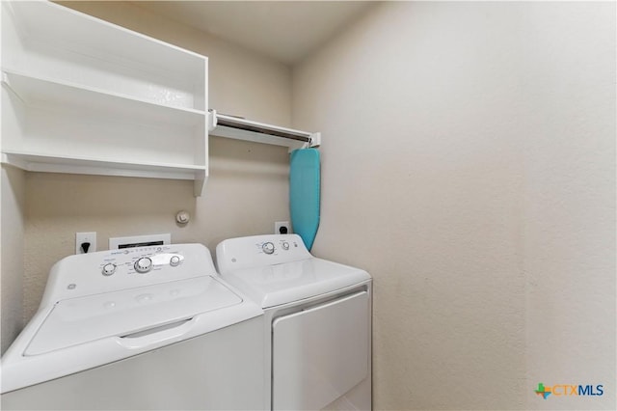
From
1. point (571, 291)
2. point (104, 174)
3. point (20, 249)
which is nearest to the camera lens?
point (571, 291)

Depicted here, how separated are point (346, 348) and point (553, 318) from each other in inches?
32.2

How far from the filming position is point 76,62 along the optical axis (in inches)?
48.2

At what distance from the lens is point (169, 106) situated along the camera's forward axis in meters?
1.21

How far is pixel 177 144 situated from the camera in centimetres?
150

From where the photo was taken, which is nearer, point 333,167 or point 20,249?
point 20,249

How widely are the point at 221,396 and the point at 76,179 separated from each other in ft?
4.12

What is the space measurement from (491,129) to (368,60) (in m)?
0.82

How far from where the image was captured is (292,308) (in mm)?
1052

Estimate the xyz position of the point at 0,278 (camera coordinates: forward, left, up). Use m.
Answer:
(0.84, 1.06, -0.25)

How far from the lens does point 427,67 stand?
116 cm

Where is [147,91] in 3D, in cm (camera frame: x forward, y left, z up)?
(140, 92, 65)

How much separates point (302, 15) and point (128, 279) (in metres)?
1.73

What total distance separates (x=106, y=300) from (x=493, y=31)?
184 cm

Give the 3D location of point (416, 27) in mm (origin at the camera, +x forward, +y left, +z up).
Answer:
(1201, -531, 871)

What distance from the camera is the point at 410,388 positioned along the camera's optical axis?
1205 millimetres

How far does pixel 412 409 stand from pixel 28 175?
7.03ft

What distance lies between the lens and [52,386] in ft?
1.96

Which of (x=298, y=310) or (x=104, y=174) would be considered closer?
(x=298, y=310)

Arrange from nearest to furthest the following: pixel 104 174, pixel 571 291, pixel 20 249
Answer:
pixel 571 291 → pixel 20 249 → pixel 104 174

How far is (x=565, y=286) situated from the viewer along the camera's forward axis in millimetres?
787

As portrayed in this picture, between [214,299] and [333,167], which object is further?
[333,167]

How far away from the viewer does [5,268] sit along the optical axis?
2.91 ft
